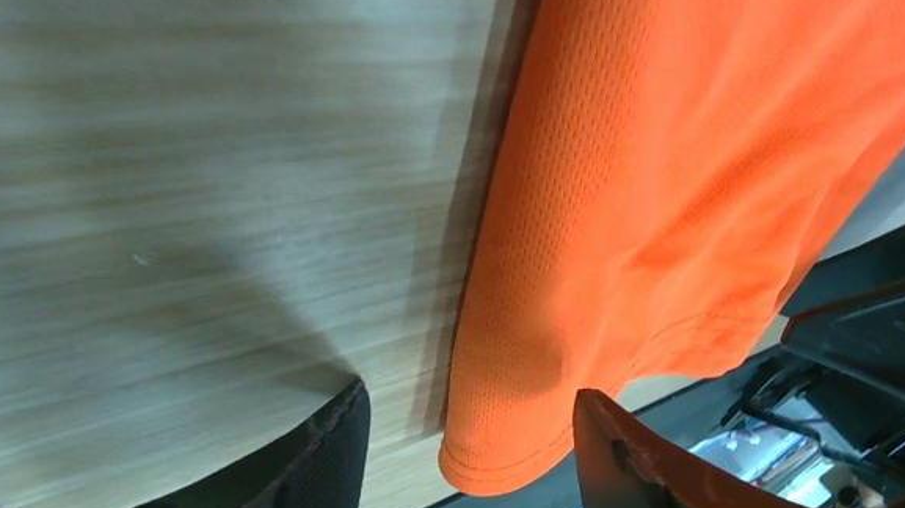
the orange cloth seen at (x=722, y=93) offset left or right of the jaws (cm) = right: 5.3
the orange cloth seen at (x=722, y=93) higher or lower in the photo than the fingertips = higher
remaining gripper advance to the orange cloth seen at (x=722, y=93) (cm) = 3.7
